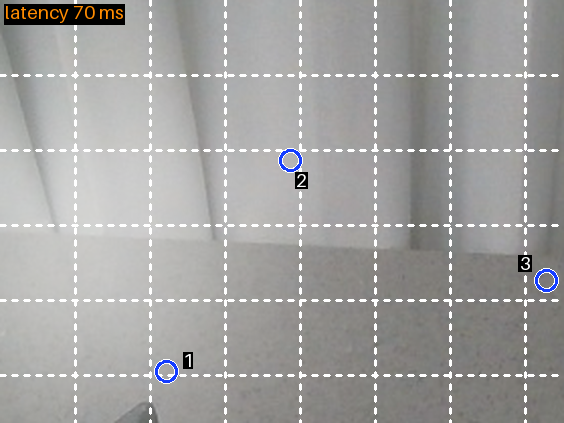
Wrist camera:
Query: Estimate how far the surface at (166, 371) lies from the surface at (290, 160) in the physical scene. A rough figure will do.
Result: The distance is about 205 millimetres.
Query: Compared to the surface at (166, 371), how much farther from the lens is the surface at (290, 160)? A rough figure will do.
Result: Approximately 106 millimetres.
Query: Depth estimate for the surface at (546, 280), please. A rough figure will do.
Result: That's 629 millimetres.
